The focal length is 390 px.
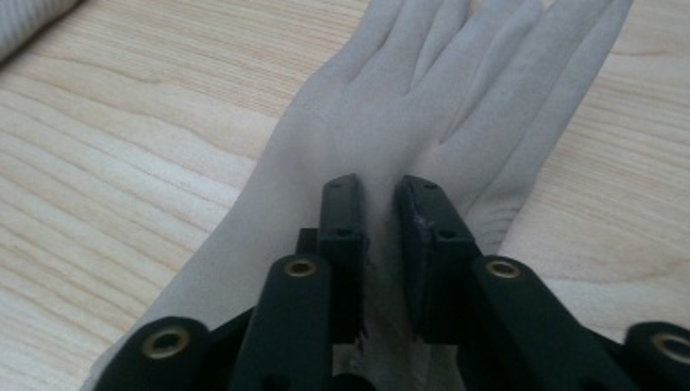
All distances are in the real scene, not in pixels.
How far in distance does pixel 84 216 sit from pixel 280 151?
65 mm

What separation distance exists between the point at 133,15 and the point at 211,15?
34 millimetres

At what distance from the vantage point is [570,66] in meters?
0.131

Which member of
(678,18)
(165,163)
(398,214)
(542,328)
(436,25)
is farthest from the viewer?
(678,18)

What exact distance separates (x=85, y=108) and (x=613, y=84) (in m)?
0.203

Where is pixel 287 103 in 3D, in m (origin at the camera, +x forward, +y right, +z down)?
(0.139, -0.021, -0.033)

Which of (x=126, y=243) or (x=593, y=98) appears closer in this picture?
(x=126, y=243)

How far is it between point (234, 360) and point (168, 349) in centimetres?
1.2

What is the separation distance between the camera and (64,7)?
161 mm

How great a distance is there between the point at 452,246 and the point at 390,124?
0.056 metres

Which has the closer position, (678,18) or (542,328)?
(542,328)

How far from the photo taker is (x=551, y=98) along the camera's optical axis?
0.124m

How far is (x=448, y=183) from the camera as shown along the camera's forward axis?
0.109 m

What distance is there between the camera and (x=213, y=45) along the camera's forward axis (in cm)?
15.9

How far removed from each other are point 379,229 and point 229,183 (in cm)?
5.4

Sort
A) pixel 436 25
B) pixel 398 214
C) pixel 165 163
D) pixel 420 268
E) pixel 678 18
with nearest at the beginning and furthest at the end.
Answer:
pixel 420 268 → pixel 398 214 → pixel 165 163 → pixel 436 25 → pixel 678 18

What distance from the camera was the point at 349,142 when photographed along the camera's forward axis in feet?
0.381

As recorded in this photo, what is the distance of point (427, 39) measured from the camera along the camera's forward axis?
15.0 cm

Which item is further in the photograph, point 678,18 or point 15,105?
point 678,18

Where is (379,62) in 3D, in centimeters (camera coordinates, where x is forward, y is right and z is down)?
(14.1, 1.3, -4.9)

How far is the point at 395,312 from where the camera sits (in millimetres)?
89

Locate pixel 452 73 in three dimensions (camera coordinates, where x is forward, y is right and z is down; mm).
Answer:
(132, 37, -42)

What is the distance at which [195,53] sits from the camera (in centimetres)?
15.6
